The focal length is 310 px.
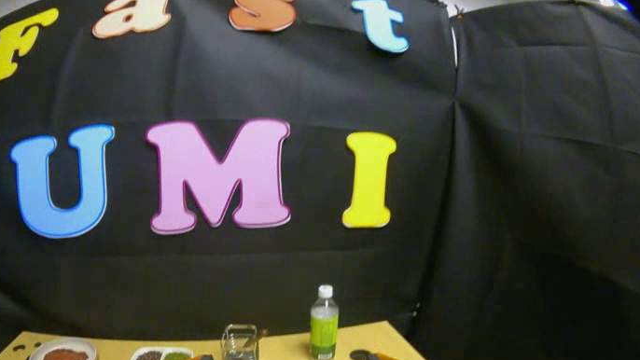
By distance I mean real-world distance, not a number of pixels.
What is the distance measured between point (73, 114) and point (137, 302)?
2.038 feet

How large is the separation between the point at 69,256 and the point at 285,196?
62.7 cm

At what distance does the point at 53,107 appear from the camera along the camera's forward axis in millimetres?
578

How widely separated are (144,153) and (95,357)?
0.59 meters

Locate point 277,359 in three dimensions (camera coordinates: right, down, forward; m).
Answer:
(-0.093, 0.469, 0.583)

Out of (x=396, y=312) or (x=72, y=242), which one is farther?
(x=396, y=312)

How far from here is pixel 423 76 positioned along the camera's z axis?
94.7 centimetres

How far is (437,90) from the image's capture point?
0.97 metres

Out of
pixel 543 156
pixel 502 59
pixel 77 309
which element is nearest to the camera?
pixel 77 309

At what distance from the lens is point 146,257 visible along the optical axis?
0.67 meters

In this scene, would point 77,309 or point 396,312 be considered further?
point 396,312

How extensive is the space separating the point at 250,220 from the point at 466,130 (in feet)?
2.61

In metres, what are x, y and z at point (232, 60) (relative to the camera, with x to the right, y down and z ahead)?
(-0.219, -0.381, 0.745)

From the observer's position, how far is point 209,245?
72.4 cm

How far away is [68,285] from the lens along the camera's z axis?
58.1 centimetres

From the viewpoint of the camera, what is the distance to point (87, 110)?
61.7 centimetres

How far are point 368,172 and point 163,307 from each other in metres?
0.72

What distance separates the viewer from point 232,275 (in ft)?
2.44

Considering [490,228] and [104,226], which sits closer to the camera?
[104,226]

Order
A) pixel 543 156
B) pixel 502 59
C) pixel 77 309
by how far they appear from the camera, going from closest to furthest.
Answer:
pixel 77 309, pixel 543 156, pixel 502 59

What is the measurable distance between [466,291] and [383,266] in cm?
33.7

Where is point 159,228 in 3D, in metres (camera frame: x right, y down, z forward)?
(-0.401, 0.125, 0.681)

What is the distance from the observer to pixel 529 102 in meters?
0.76
